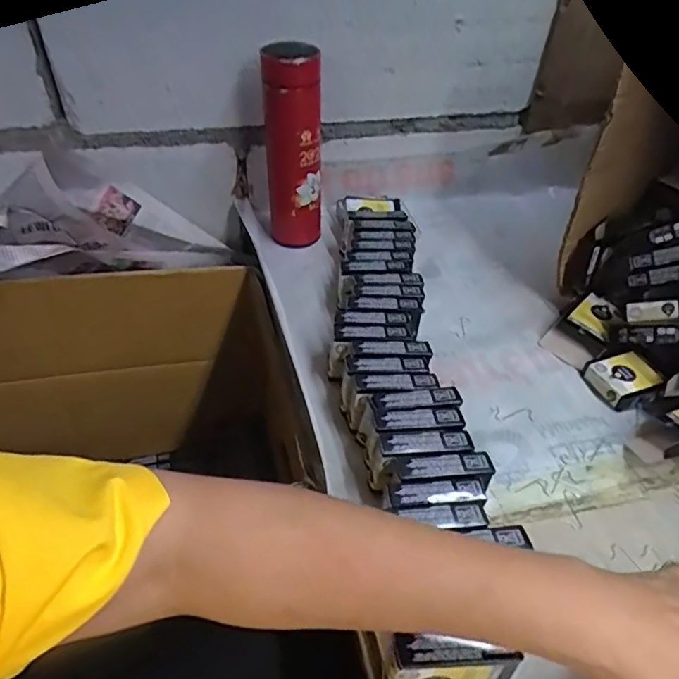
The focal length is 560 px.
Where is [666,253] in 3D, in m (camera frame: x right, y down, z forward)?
(0.349, -0.091, 0.595)

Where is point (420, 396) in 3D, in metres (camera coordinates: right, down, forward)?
(0.067, 0.047, 0.459)

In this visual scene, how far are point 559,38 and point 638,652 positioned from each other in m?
0.756

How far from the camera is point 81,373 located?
74.5 cm

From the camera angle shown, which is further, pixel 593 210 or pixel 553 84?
pixel 553 84

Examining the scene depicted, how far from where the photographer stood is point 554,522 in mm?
446

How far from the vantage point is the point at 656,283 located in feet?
1.962

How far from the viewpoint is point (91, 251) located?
0.646m

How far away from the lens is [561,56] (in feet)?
2.514

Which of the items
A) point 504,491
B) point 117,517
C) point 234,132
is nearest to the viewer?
point 117,517

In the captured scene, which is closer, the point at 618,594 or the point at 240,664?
the point at 618,594

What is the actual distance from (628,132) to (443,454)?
0.376m

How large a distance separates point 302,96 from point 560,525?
48.5 centimetres

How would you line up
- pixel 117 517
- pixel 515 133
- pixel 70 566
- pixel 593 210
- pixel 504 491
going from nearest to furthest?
pixel 70 566, pixel 117 517, pixel 504 491, pixel 593 210, pixel 515 133

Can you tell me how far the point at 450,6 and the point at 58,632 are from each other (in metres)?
0.762

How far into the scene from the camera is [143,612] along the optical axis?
0.269 meters

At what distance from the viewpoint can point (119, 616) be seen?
266mm

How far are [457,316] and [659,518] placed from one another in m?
0.279

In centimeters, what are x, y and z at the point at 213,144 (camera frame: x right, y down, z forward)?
(-16.2, -25.2, 71.9)

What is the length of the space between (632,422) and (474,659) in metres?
0.321

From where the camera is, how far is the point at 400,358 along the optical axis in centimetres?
49.7

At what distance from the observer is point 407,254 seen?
0.629 m

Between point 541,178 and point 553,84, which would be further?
point 541,178
